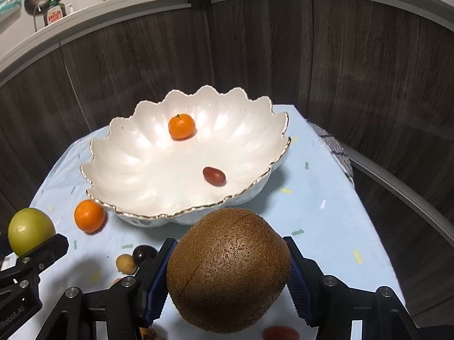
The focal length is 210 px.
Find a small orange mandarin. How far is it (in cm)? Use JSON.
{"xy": [181, 126], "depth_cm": 32.1}
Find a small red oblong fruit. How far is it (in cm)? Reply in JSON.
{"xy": [214, 175], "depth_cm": 25.0}
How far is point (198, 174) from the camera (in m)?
0.28
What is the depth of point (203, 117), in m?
0.35
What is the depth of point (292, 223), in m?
0.21
